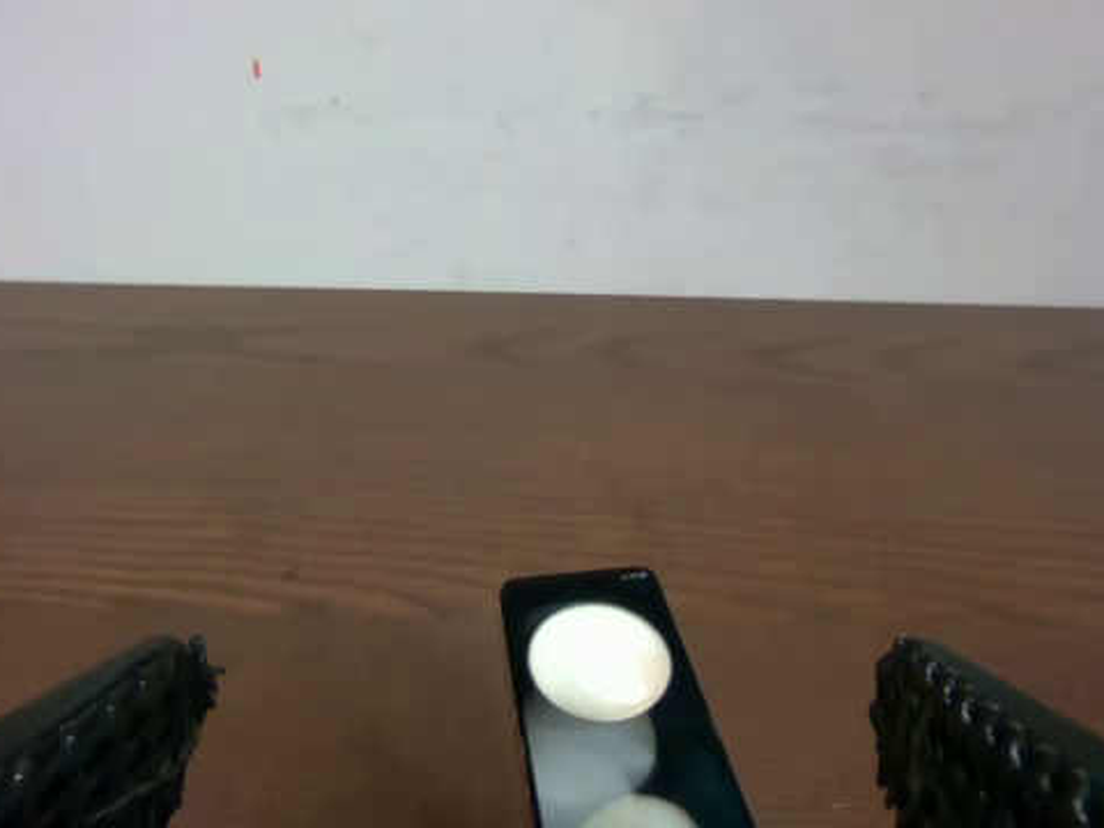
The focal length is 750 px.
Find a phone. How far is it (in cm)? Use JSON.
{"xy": [626, 767], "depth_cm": 25.5}
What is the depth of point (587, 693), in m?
0.279
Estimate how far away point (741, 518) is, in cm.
37.8
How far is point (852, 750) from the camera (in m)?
0.268
